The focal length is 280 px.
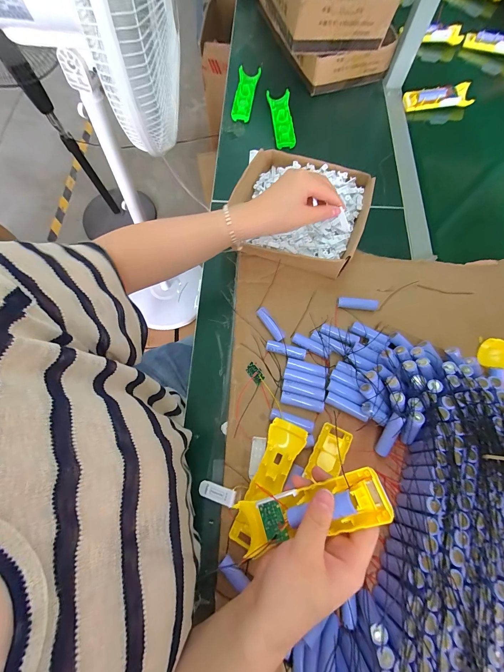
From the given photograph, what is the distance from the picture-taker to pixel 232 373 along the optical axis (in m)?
0.463

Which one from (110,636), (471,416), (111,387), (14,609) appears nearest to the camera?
(14,609)

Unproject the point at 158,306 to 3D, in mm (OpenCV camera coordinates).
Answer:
(-397, -126, 1176)

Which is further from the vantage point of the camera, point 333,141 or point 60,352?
point 333,141

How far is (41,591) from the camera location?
0.514ft

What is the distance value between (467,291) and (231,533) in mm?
555

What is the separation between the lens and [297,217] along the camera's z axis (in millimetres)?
371

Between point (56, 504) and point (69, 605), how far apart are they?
0.057 metres

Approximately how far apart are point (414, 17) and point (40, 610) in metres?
1.035

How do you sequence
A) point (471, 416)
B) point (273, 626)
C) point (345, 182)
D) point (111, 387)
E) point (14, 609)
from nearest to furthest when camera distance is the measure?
point (14, 609) → point (273, 626) → point (111, 387) → point (471, 416) → point (345, 182)

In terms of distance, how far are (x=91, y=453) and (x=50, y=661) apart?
0.352 feet

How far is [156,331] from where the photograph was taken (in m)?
1.166

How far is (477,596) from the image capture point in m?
0.296

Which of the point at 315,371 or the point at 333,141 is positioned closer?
the point at 315,371

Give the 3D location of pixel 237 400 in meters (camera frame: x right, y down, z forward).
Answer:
(-0.024, 0.103, 0.443)

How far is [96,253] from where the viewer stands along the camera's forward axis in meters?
0.342

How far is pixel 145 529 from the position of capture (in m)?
0.229

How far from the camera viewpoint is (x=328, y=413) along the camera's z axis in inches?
16.79

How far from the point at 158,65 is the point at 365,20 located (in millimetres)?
449

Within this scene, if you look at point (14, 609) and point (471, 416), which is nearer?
point (14, 609)

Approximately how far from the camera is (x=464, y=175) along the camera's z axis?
4.784 ft

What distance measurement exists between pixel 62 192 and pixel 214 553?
5.955 ft

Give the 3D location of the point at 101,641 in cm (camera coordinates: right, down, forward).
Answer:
(-9.5, 19.2, 17.5)
